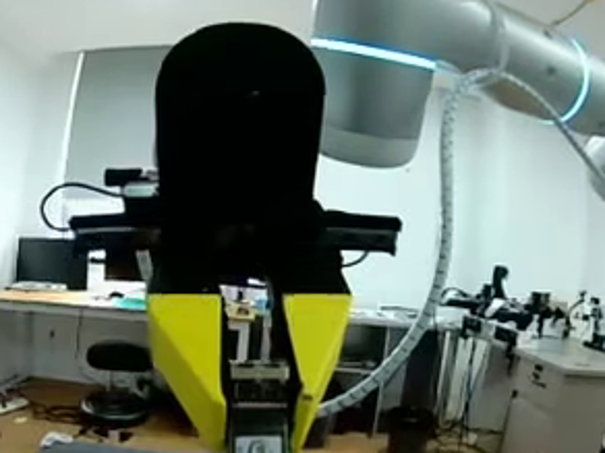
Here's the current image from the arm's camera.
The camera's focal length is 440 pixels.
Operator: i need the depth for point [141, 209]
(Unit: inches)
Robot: 7.0 inches
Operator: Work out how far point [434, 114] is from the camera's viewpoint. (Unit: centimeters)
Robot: 308.4 centimeters
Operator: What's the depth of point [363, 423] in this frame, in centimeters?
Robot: 251.9 centimeters
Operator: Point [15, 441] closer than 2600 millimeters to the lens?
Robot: yes
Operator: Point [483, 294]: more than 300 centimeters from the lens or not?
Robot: no
